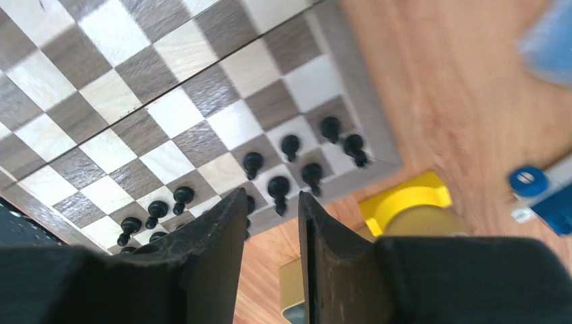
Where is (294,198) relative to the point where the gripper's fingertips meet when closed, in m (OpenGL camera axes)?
(0.015, -0.014, -0.095)

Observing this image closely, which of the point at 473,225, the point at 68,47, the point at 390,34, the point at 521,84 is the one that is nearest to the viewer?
the point at 68,47

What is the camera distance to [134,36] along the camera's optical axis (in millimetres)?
175

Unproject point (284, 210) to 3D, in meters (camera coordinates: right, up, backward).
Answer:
(0.001, -0.036, -0.208)

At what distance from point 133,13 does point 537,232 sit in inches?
17.01

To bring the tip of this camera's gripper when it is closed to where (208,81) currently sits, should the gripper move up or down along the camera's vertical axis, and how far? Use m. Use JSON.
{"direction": "up", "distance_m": 0.070}

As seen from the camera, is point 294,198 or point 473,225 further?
point 473,225

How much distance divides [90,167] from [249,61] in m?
0.148

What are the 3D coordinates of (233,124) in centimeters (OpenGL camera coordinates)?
(-3.6, 2.6, -20.7)

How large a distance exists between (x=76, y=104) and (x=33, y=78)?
2.7 centimetres

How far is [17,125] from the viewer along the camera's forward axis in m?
0.199

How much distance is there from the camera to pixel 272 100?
0.200 m

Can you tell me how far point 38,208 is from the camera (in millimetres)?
236

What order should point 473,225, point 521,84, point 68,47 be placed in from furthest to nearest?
1. point 473,225
2. point 521,84
3. point 68,47

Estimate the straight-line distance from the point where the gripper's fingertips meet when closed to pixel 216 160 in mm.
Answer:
87

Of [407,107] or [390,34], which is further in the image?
[407,107]

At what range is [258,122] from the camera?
0.208 metres

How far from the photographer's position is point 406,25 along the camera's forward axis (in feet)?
0.667

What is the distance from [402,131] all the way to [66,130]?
0.258 meters

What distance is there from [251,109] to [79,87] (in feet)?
0.373

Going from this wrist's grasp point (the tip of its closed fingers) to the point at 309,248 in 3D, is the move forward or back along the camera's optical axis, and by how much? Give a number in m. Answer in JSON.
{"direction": "back", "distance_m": 0.055}

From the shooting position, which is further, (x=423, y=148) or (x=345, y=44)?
(x=423, y=148)

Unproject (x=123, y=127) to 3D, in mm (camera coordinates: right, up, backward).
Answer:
(-113, 23, -204)

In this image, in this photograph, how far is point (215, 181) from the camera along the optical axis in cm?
23.1

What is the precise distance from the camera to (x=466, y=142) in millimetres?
254

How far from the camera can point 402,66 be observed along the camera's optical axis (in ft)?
0.715
